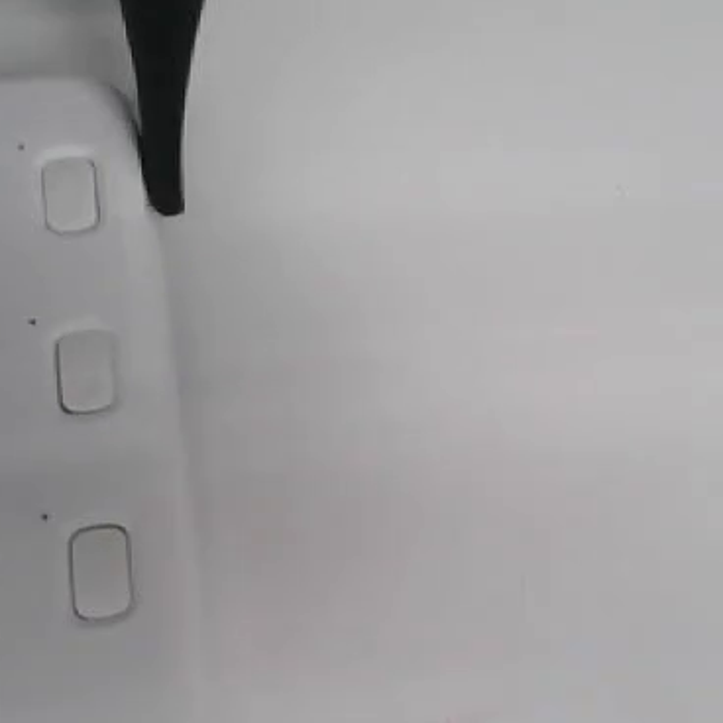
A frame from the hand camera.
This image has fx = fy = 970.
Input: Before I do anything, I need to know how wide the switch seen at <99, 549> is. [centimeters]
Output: 1.1 cm
